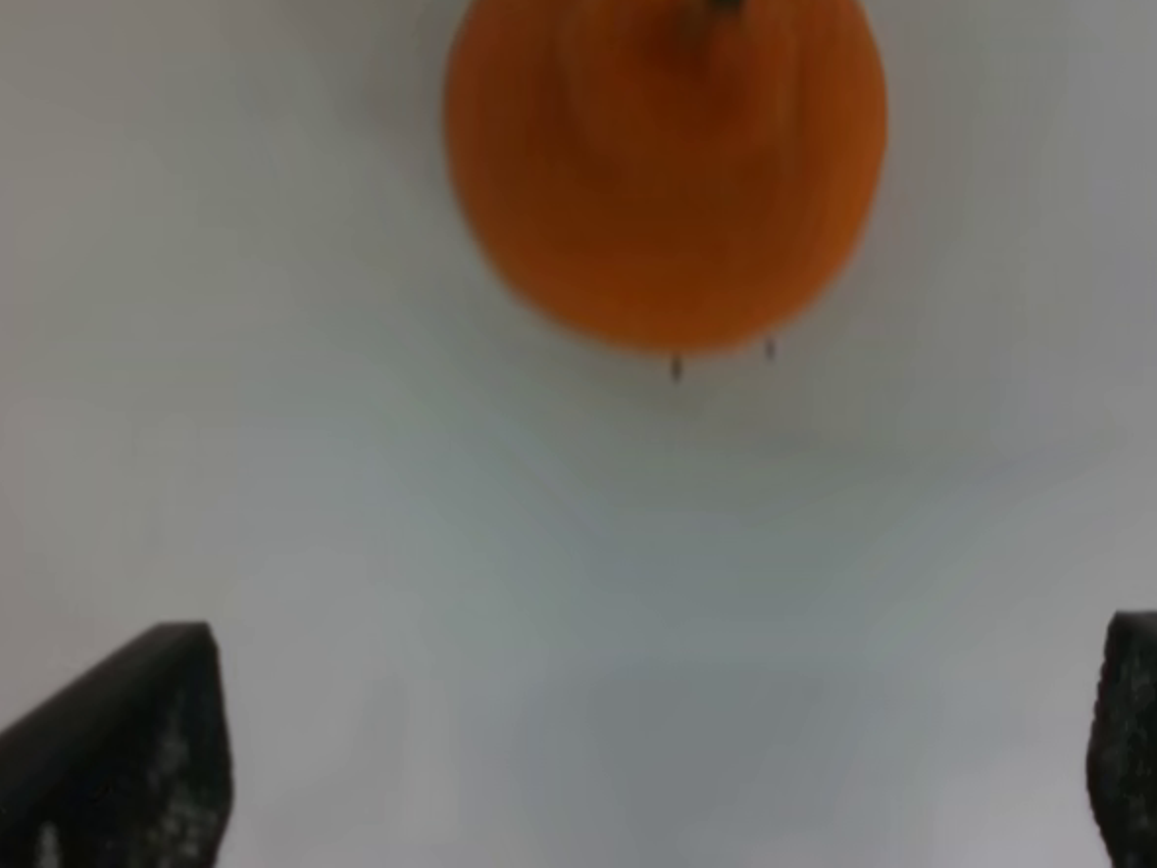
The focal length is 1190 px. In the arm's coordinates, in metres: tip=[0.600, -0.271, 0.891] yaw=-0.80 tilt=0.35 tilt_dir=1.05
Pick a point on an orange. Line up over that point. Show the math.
Orange: at (665, 132)
Going straight down, the gripper lands at: (671, 494)
Offset right in the picture ≈ -0.002 m
Offset up in the picture ≈ 0.076 m
Picture right, in the arm's axes = (cos(yaw), sin(yaw)) = (cos(-0.80), sin(-0.80)) = (0.697, -0.717)
Picture up, in the arm's axes = (-sin(yaw), cos(yaw)) = (0.717, 0.697)
Move = offset right × picture right + offset up × picture up = -0.002 × (0.697, -0.717) + 0.076 × (0.717, 0.697) = (0.053, 0.054) m
New position = tip + move = (0.600, -0.271) + (0.053, 0.054) = (0.653, -0.217) m
Length of the move = √(0.053² + 0.054²) = 0.076 m
Lined up to begin with (within 0.02 m)? 0.076 ≥ 0.02, so no
